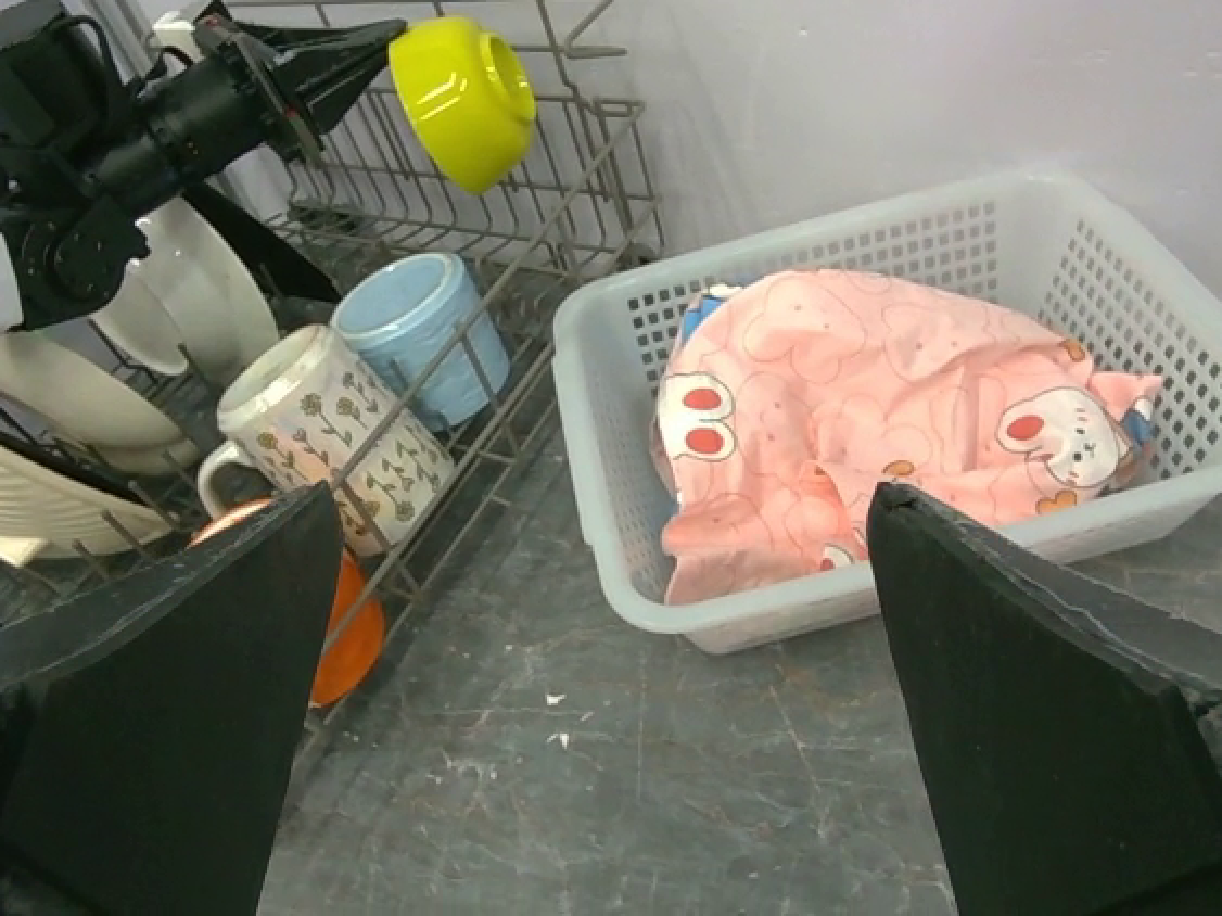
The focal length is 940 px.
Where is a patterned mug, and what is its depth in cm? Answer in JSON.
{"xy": [307, 404], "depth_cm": 51.3}
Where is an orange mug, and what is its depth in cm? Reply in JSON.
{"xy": [350, 654], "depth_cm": 50.3}
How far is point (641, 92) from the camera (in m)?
0.684
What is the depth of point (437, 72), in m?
0.535
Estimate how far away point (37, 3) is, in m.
0.480
